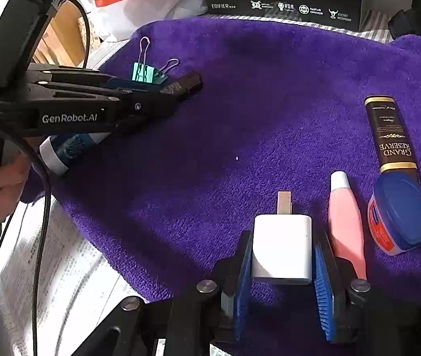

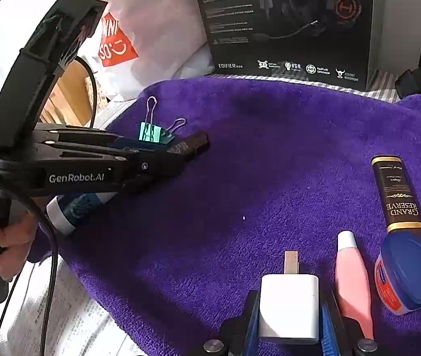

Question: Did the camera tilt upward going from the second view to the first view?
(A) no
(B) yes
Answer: A

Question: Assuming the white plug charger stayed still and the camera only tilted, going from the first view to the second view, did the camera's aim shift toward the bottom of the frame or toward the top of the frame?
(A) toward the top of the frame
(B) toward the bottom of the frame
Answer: A

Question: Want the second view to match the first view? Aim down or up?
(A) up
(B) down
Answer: B

